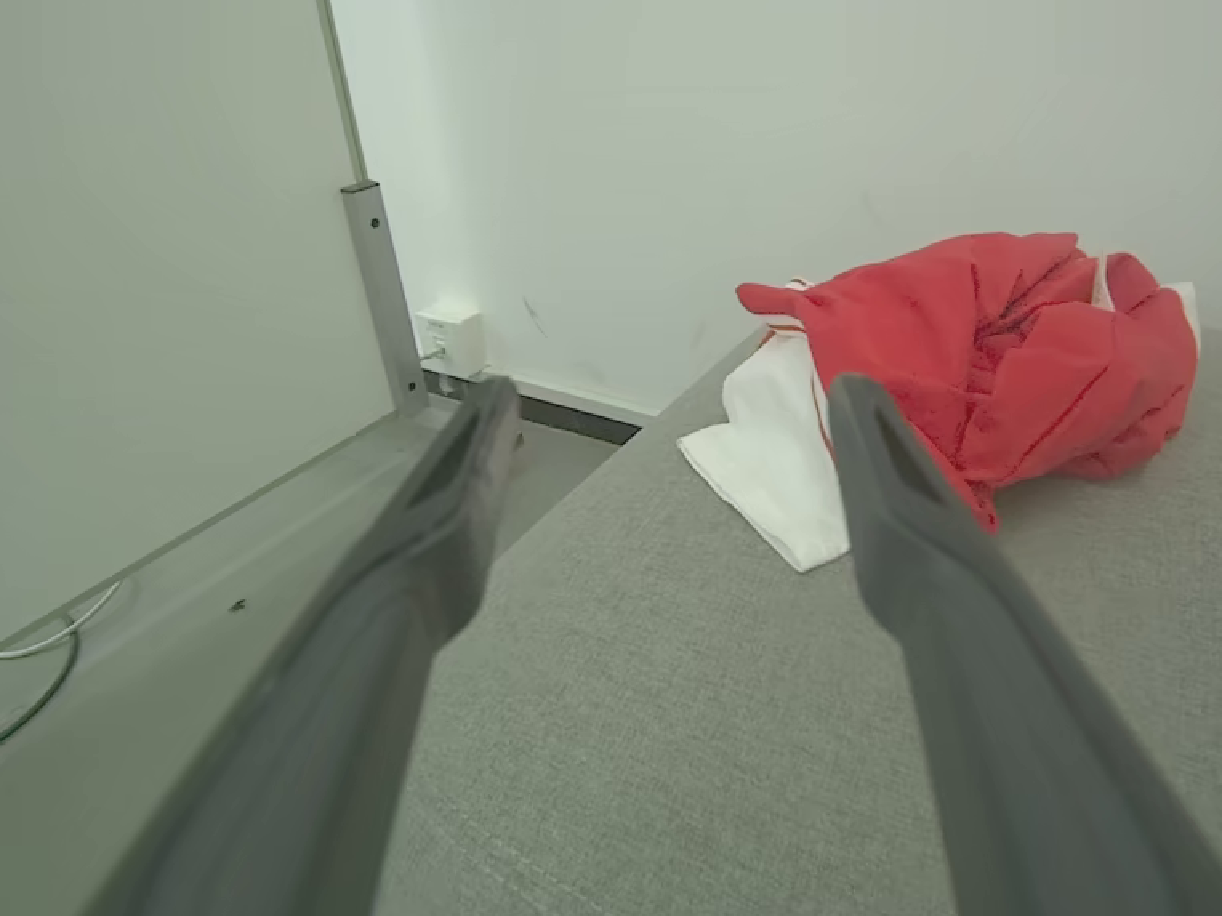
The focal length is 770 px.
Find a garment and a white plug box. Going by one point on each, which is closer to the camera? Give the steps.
Garment: at (1022, 340), depth ≈ 32.4 cm
White plug box: at (446, 324), depth ≈ 108.6 cm
Compare the depths: 32.4 < 108.6
Answer: garment
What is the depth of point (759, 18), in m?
0.751
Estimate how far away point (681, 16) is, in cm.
79.0
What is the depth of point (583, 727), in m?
0.279
